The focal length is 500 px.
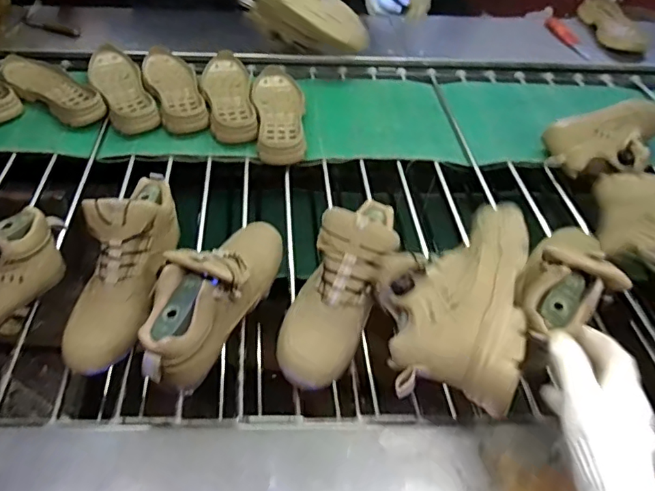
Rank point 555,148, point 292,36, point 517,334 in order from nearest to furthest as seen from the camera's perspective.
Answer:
point 517,334, point 555,148, point 292,36

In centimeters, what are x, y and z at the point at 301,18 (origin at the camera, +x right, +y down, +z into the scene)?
(-5.7, -47.5, 99.7)

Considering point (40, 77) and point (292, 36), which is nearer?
point (40, 77)

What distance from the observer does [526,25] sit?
1.524 m

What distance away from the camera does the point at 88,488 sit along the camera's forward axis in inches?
19.31

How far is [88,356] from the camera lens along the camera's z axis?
57.0 centimetres

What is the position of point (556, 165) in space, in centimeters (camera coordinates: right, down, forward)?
(41.1, -15.4, 96.5)

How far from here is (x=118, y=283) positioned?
1.985 feet

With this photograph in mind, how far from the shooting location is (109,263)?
1.958 ft

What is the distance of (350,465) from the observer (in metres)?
0.546

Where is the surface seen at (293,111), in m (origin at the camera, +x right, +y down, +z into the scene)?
(-0.071, -0.267, 0.965)

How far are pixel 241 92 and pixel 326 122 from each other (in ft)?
0.613

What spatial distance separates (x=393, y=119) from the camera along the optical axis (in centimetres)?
103.0

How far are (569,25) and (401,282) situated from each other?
3.481 feet

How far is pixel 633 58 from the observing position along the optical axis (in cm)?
127.5

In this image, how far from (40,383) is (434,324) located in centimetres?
65.5

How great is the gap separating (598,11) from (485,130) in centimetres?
64.7

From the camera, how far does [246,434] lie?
1.819 ft

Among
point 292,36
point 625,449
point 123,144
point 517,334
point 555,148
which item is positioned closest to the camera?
point 625,449

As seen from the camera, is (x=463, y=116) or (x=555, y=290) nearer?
(x=555, y=290)

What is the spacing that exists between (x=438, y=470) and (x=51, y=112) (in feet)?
2.790

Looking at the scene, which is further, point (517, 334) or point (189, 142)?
point (189, 142)

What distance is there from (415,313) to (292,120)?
0.513 metres
